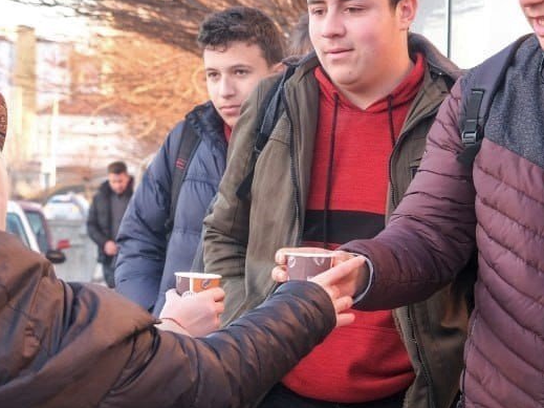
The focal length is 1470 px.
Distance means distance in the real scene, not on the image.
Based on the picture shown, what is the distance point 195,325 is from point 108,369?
0.58 m

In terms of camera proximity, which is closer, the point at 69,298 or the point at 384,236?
the point at 69,298

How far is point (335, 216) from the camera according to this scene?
12.7ft

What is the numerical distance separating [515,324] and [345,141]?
1019mm

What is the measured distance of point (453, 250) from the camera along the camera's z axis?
10.8 feet

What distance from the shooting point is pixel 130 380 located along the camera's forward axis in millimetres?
2493

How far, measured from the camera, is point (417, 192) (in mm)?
3328

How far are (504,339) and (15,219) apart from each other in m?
9.76

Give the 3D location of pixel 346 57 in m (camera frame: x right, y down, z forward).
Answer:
(0.19, -0.38, 3.83)

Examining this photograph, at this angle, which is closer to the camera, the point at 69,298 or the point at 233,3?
the point at 69,298

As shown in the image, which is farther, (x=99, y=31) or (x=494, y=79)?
(x=99, y=31)

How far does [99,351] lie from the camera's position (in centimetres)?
243

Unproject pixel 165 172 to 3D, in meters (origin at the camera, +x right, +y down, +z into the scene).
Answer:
(-0.38, -0.11, 5.21)

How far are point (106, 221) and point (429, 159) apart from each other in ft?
37.2

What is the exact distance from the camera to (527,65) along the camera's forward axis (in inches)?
125

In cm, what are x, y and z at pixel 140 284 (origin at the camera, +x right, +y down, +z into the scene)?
(-46, 28, 514)

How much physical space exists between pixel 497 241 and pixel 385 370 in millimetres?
751

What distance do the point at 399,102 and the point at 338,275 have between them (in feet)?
3.22

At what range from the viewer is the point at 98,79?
30630 mm

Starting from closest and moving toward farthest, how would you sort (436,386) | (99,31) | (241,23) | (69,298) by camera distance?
(69,298) → (436,386) → (241,23) → (99,31)

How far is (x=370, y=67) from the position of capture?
384 cm

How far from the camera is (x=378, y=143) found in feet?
12.8

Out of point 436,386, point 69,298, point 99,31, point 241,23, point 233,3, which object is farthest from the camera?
point 99,31
